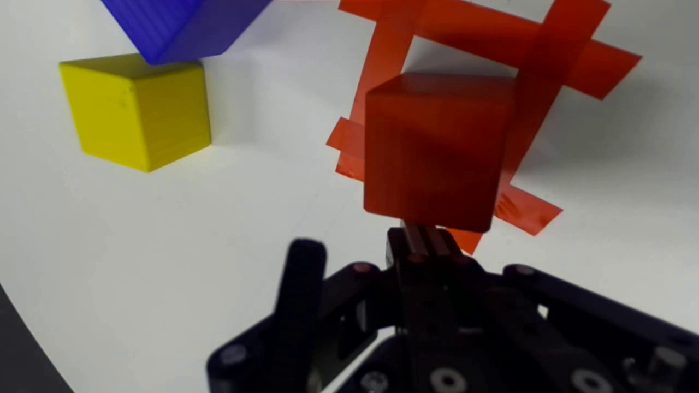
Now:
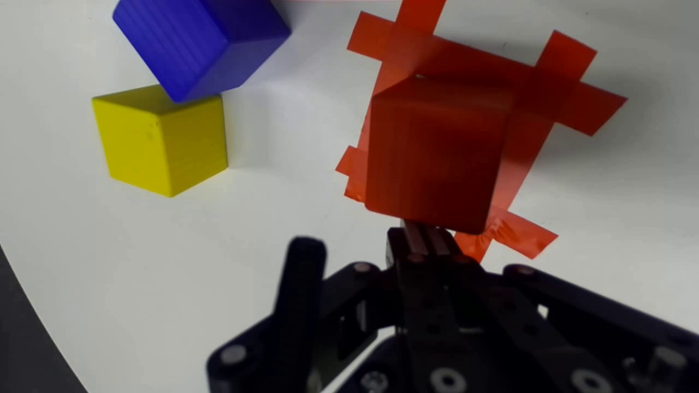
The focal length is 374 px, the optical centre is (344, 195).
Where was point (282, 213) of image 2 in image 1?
[269, 193]
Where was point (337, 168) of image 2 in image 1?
[328, 142]
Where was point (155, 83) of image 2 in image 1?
[132, 50]
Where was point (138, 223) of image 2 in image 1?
[117, 207]
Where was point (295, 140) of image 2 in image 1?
[282, 112]
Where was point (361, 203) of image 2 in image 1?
[354, 181]
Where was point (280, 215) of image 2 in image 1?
[268, 194]
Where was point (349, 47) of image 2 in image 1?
[341, 6]
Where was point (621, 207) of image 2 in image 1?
[629, 177]
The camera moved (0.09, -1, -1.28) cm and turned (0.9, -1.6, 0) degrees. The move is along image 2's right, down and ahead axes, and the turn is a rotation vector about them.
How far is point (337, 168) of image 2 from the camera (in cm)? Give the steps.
Match in image 1: (328, 142)
Lens distortion: small
Corrected for the turn = (328, 142) rotated by (-0.9, 1.6, 0) degrees = (338, 148)
Disparity in y = 148 - 168 = -20 px
Pixels from centre = 148 - 195 = -47 px
Depth = (focal length × move down - pixels from centre × move ahead) / disparity = (374 × (-1) - (-47) × (-1.28)) / (-20) = (-374 - 60.16) / (-20) = -434.16 / (-20) = 21.7 cm
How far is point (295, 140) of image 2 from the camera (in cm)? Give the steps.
Match in image 1: (282, 112)
Lens distortion: small
Corrected for the turn = (282, 112) rotated by (-0.9, 1.6, 0) degrees = (293, 118)
Disparity in y = 118 - 140 = -22 px
Pixels from centre = 118 - 195 = -77 px
Depth = (focal length × move down - pixels from centre × move ahead) / disparity = (374 × (-1) - (-77) × (-1.28)) / (-22) = (-374 - 98.56) / (-22) = -472.56 / (-22) = 21.5 cm
